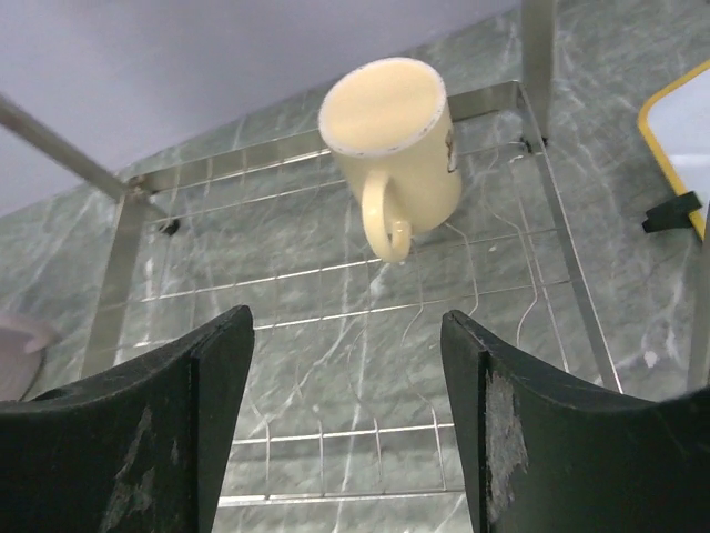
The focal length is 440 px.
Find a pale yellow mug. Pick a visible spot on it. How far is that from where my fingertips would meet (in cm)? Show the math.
Where the fingertips would meet: pixel (354, 312), depth ~ 14.9 cm
Pale yellow mug: pixel (399, 132), depth ~ 25.4 cm
Ahead = object depth - fingertip depth = 25.4 - 14.9 = 10.5 cm
Right of the fingertips ~ 2.4 cm
Down from the fingertips ~ -9.3 cm
Straight-line distance = sqrt(ahead**2 + right**2 + down**2) = sqrt(10.5**2 + 2.4**2 + (-9.3)**2) = 14.2 cm
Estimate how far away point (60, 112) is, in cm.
47.1
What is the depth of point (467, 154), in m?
0.406
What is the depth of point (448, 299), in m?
0.351
